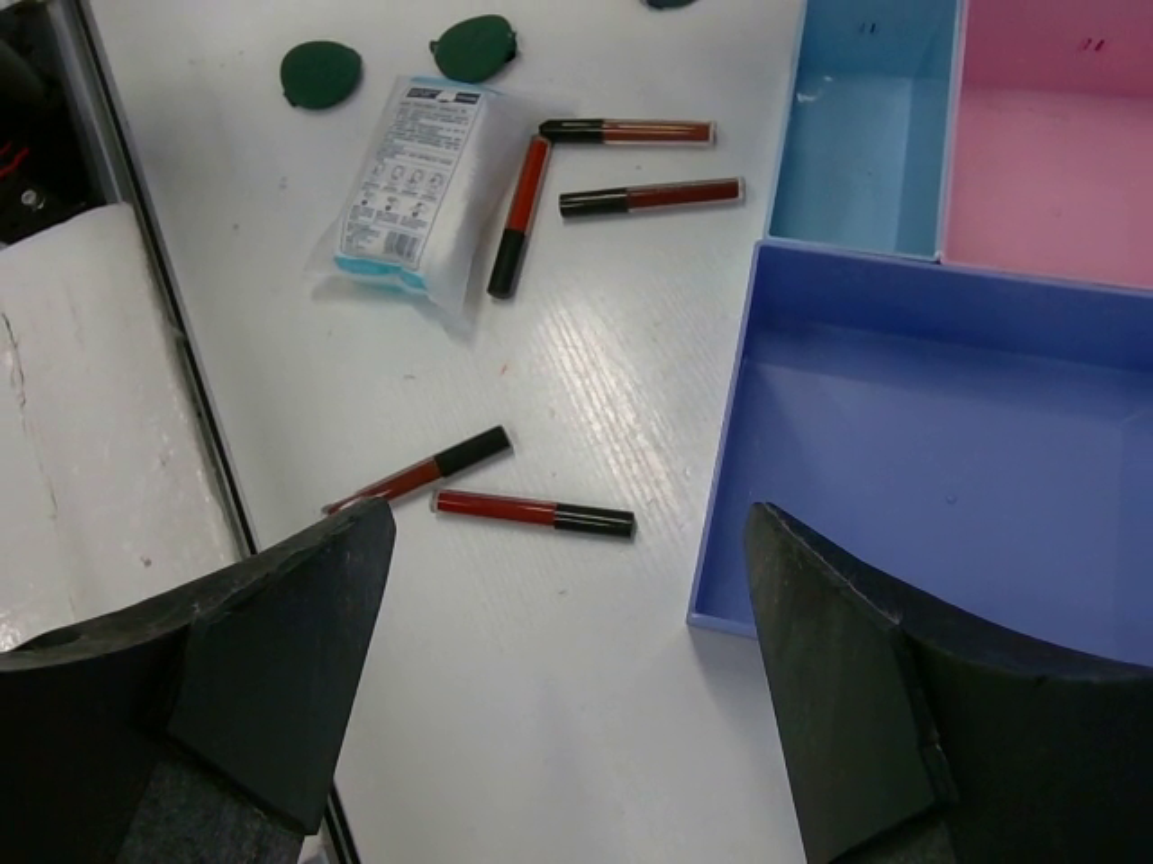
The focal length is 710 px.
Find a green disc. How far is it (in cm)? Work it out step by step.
Location: (317, 71)
Endpoints: (281, 75), (359, 75)
Size in the image = 359 - 281 = 78 px
True size ≈ 5.3 cm
Distance = focal length · true size / size in the image = 710 · 5.3 / 78 = 48.2 cm
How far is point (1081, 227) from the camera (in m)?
0.363
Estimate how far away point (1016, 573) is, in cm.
31.9
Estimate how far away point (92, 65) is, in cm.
49.2
